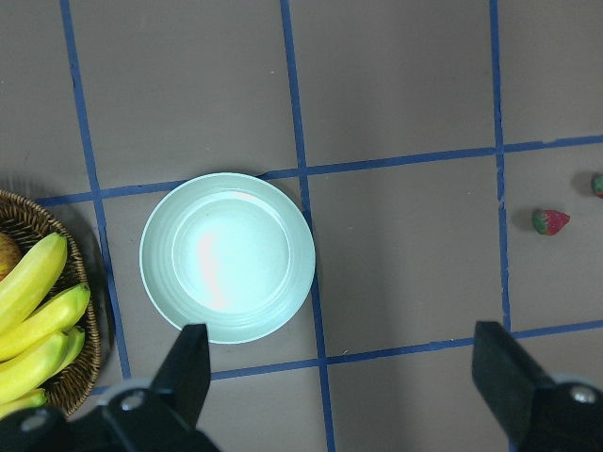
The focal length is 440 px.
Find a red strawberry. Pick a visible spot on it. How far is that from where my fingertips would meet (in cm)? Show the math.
Where the fingertips would meet: at (340, 331), depth ≈ 15.9 cm
Red strawberry: at (549, 221), depth ≈ 51.5 cm
Ahead = object depth − fingertip depth = 51.5 − 15.9 = 35.6 cm
Right of the fingertips ≈ 27.0 cm
Down from the fingertips ≈ -4.1 cm
Straight-line distance = √(ahead² + right² + down²) = √(35.6² + 27.0² + (-4.1)²) = 44.9 cm
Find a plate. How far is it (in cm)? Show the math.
Location: (229, 258)
Edges: (147, 224), (308, 290)
Size in pixels = √((308 − 147)² + (290 − 224)²) = 174 px
Actual size ≈ 19.6 cm
Depth = focal length × actual size / size in pixels = 440 × 19.6 / 174 = 49.6 cm
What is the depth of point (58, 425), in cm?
9.5
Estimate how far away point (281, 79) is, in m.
0.50
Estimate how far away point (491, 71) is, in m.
0.51
